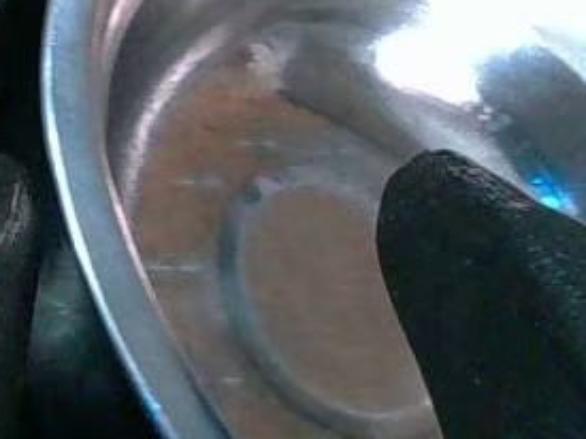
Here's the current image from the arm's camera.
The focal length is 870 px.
### Which is nearer to us in this shot, the point located at (420, 94) or the surface at (118, 58)? Use a full sentence.
Weighing the point located at (420, 94) against the surface at (118, 58) for camera distance, the nearer is the surface at (118, 58).

### Distance from the point located at (420, 94) to the surface at (118, 58)? Use a full sentence.
The vector from the surface at (118, 58) to the point located at (420, 94) has a length of 8.1 centimeters.

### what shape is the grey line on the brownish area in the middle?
It's a curved, ring-like arc.

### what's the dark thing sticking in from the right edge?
a black gripper finger

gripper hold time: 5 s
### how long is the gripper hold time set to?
5 s

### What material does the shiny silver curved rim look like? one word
metal

